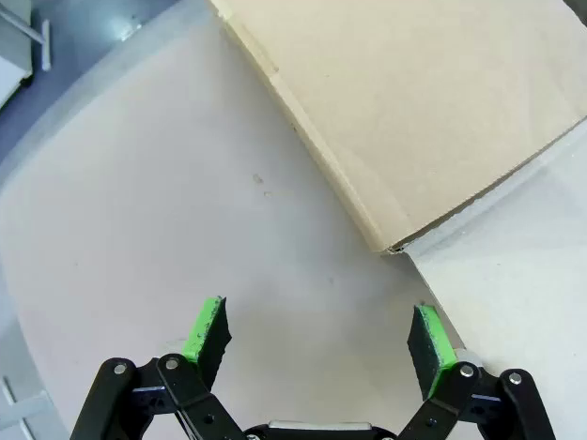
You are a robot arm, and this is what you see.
> Depth of the box @ x=416, y=108 from the viewer (centimeters)?
I'd say 11.8 centimeters.
> Please report the distance between the lens and the point at x=434, y=97. Measure in centimeters.
11.5 centimeters or so.
> Check whether the distance from the camera to the point at x=37, y=194 is below 60 centimeters.
yes
> Estimate the camera's range to the point at x=549, y=199. Measure in centimeters.
Roughly 12.1 centimeters.
> What's the 3D distance the point at x=251, y=308 to the box @ x=416, y=108 (centimeters)?
Roughly 18.1 centimeters in a straight line.
